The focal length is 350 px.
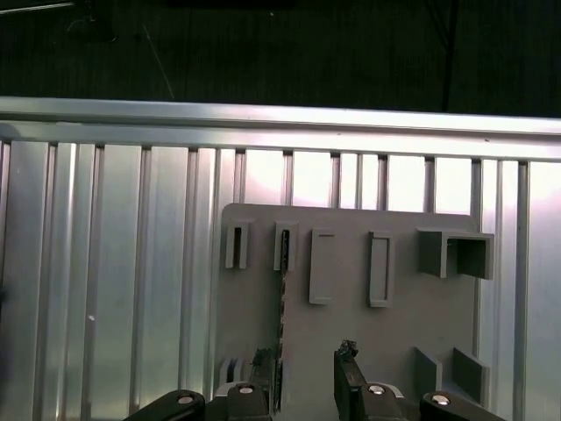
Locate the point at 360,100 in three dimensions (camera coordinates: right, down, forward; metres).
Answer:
(0.261, -0.367, 1.109)

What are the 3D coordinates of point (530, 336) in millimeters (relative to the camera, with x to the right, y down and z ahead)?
(210, 101, 287)

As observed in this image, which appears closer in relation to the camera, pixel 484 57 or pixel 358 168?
pixel 358 168

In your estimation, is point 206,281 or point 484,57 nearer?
point 206,281

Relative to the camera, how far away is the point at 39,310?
0.935 feet

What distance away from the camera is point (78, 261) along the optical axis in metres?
0.29

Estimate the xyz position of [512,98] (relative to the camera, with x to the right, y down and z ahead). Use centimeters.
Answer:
(76.0, -38.0, 112.0)

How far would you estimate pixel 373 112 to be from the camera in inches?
11.47

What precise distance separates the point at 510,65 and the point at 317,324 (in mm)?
1258

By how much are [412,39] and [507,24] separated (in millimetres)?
324

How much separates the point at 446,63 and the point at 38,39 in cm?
132.1

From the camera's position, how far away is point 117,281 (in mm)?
286

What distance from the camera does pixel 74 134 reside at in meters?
0.29

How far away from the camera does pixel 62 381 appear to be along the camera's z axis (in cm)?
28.4

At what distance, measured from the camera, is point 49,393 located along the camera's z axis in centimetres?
28.4

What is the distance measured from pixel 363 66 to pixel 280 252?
102.6 centimetres

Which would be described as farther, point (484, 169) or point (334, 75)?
point (334, 75)

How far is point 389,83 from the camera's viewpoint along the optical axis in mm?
1112

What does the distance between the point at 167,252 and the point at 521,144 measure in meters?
0.31

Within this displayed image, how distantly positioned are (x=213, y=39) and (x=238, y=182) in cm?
100.2

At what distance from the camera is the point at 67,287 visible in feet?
0.94
